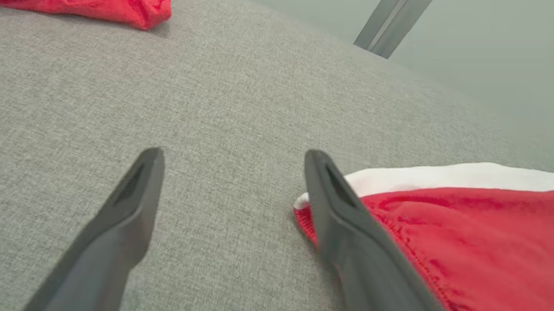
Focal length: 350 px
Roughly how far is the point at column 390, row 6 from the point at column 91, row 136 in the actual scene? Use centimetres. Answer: 66.3 centimetres
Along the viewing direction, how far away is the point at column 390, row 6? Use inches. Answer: 27.5 inches
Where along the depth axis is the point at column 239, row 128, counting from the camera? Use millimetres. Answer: 238 millimetres
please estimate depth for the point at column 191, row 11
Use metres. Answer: 0.320 metres
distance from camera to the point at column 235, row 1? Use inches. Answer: 14.9 inches
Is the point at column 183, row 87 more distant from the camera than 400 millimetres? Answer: No
